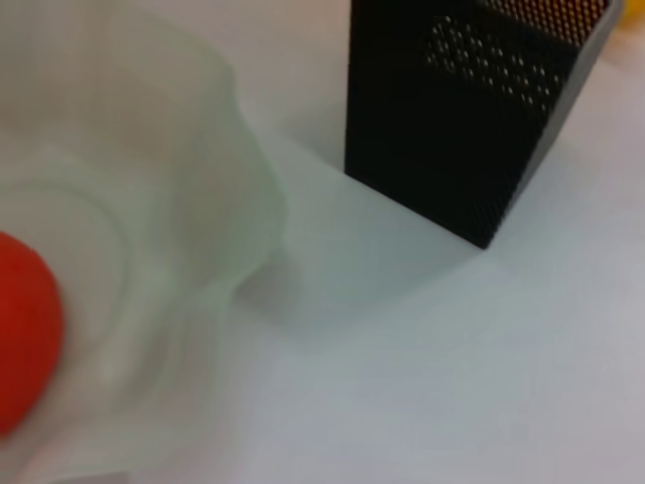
I need to know which is nearer the camera, the spot at pixel <54, 29> or the point at <20, 344>. Return JSON.
Answer: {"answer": "point at <20, 344>"}
What's the straight distance from the point at <20, 344> over to the pale-green fruit plate at <203, 202> in cm? Round it. Return JSON.
Answer: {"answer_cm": 9}
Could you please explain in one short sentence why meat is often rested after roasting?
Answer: Resting lets the meat hold on to more of its juices when it is sliced.
Give me the range from the camera to the pale-green fruit plate at <203, 202>. (in cm) Round it. Return JSON.
Answer: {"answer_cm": 25}
Need the closer of the spot at pixel <273, 189> and the spot at pixel <51, 126> to the camera. Return JSON.
Answer: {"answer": "spot at pixel <273, 189>"}
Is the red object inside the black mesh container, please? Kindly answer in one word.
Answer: No
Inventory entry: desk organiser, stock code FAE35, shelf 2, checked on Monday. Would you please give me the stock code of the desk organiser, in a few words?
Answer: Stock code FAE35
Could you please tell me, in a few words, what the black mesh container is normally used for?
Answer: Holding pens and pencils
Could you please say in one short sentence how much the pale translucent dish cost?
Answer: I can't tell from the photo how much the dish cost.
